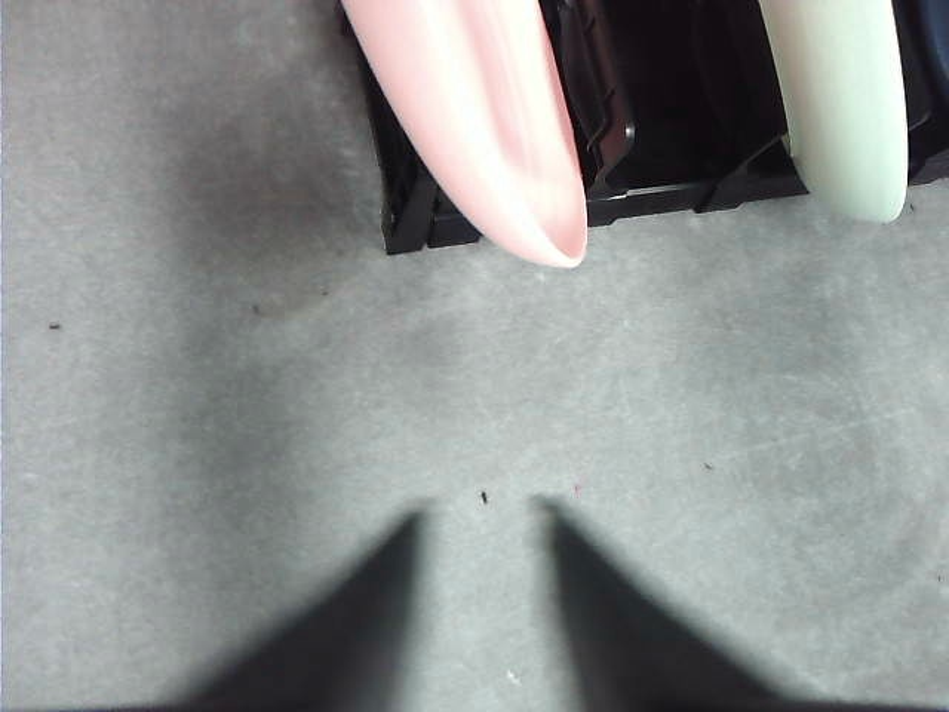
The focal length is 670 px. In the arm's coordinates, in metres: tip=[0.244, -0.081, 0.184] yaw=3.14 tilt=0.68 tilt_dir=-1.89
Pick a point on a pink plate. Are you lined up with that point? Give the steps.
Pink plate: pixel (475, 117)
Where the gripper would land, going straight down: (392, 538)
Error right in the picture: about 0.000 m
Error up in the picture: about 0.094 m
Picture right, in the arm's axes = (cos(yaw), sin(yaw)) = (cos(3.14), sin(3.14)) = (-1.000, 0.002)
Picture up, in the arm's axes = (-sin(yaw), cos(yaw)) = (-0.002, -1.000)
Move = error right * picture right + error up * picture up = 0.000 * (-1.000, 0.002) + 0.094 * (-0.002, -1.000) = (0.000, -0.094) m
Target = tip + move = (0.244, -0.081) + (0.000, -0.094) = (0.244, -0.175) m
Length of the move = sqrt(0.000^2 + (-0.094)^2) = 0.094 m
Lined up (within 0.02 m)? 0.094 >= 0.02, so no
